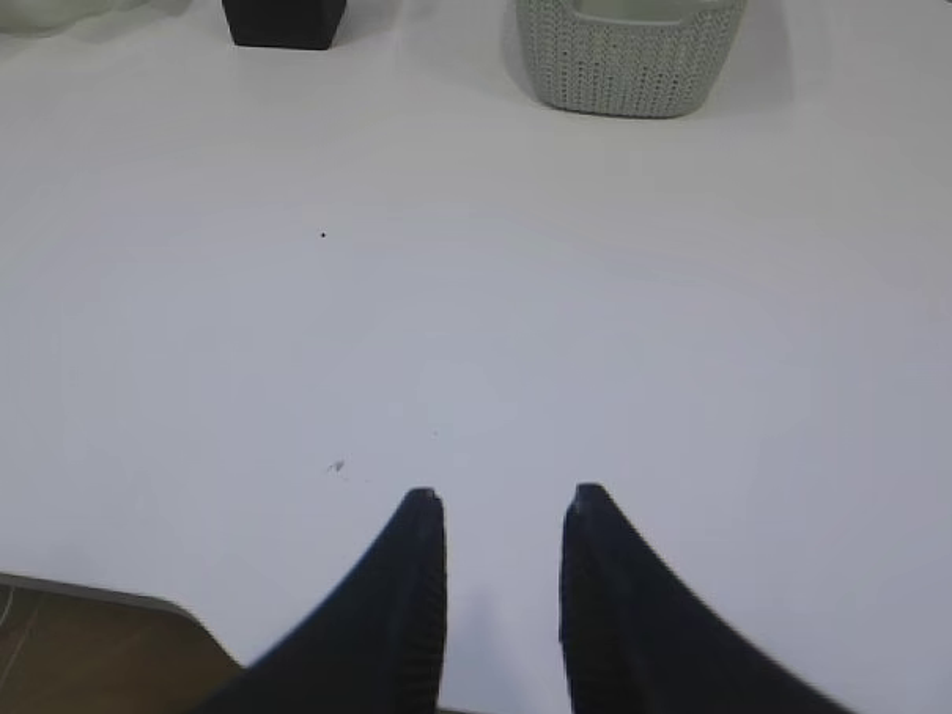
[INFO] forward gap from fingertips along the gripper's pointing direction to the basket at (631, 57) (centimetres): 41.8
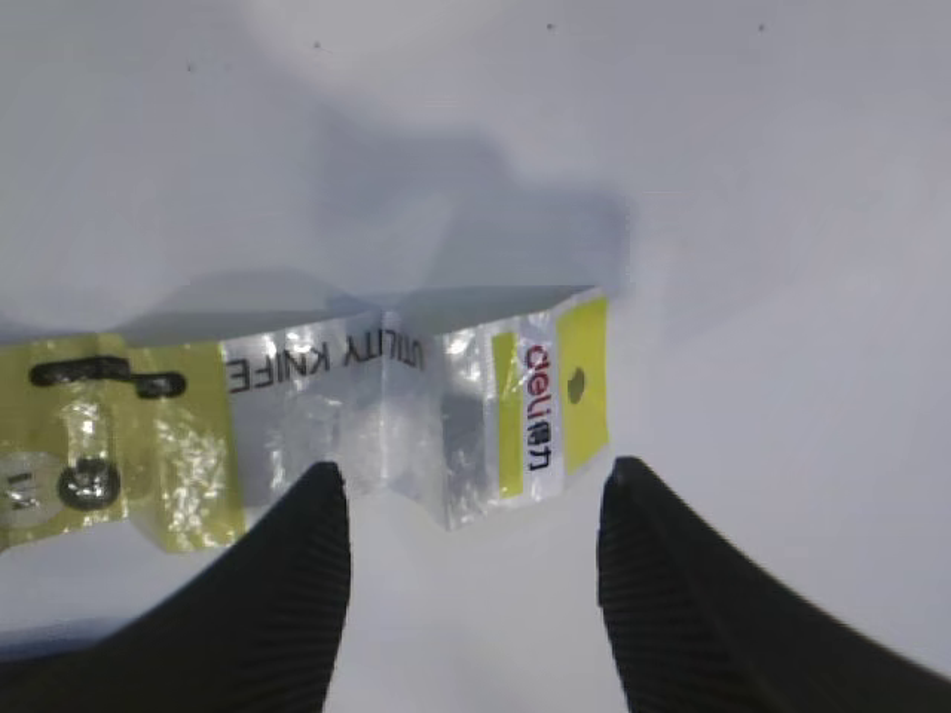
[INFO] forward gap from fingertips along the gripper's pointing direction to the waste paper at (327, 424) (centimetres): 2.2
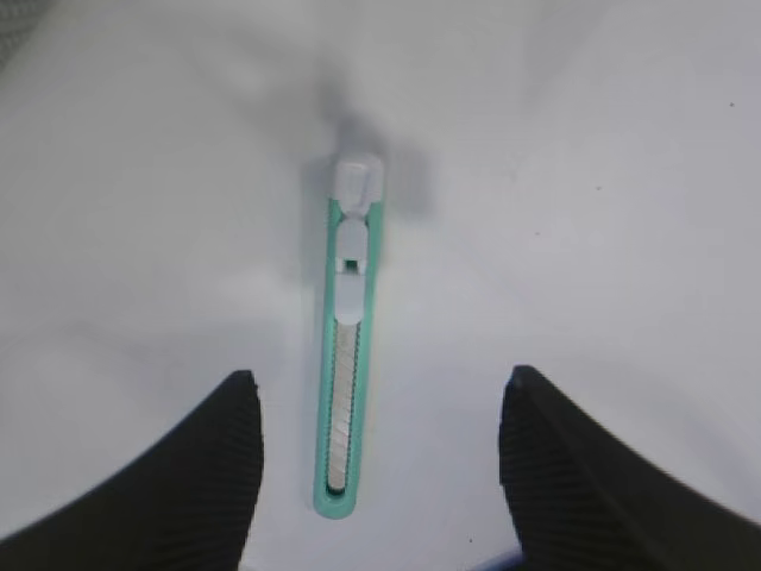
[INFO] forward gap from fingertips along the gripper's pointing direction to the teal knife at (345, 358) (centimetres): 6.1
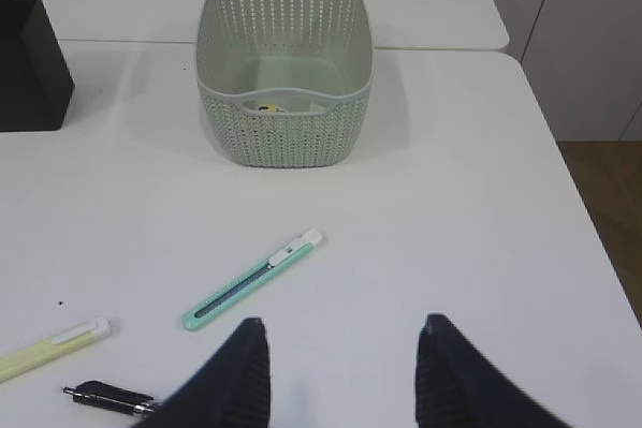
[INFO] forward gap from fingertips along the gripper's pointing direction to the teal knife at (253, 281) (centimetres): 25.1
